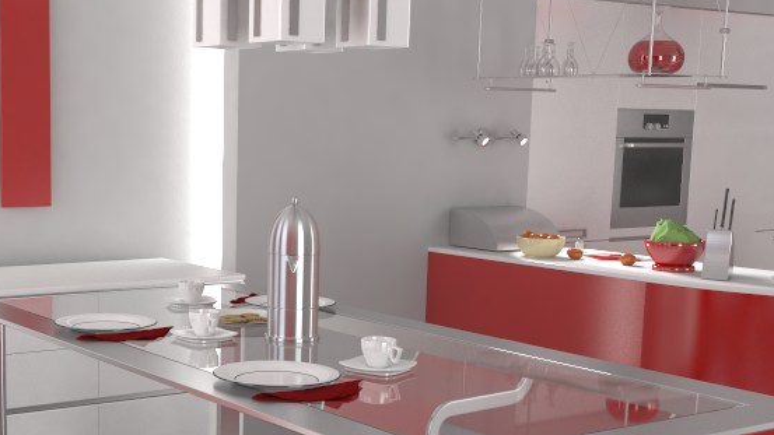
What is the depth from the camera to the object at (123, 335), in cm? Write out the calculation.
Edges: (76, 337), (169, 331)
True span across the line of sight ≈ 18.6 cm
Span in the image = √((169 − 76)² + (337 − 331)²) = 93 px
Focal length ≈ 1240 px
Depth = focal length × true span / span in the image = 1240 × 18.6 / 93 = 248.0 cm
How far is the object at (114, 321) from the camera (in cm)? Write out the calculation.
Edges: (55, 322), (157, 323)
True span across the line of sight ≈ 21.5 cm
Span in the image = √((157 − 55)² + (323 − 322)²) = 102 px
Depth = focal length × true span / span in the image = 1240 × 21.5 / 102 = 261.4 cm
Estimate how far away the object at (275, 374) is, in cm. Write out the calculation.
Edges: (214, 374), (340, 374)
True span across the line of sight ≈ 21.4 cm
Span in the image = 340 − 214 = 126 px
Depth = focal length × true span / span in the image = 1240 × 21.4 / 126 = 210.6 cm
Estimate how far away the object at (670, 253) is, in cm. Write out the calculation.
Edges: (644, 243), (705, 245)
True span across the line of sight ≈ 23.8 cm
Span in the image = √((705 − 644)² + (245 − 243)²) = 61 px
Depth = focal length × true span / span in the image = 1240 × 23.8 / 61 = 483.8 cm
